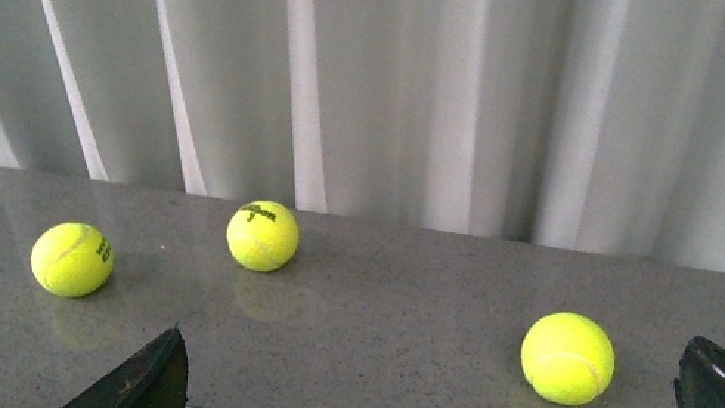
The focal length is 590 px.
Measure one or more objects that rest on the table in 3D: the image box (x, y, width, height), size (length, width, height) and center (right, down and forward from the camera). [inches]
- yellow tennis ball: [521, 313, 93, 94]; [2.4, 1.7, 2.6]; [5.9, 4.9, 17.2] in

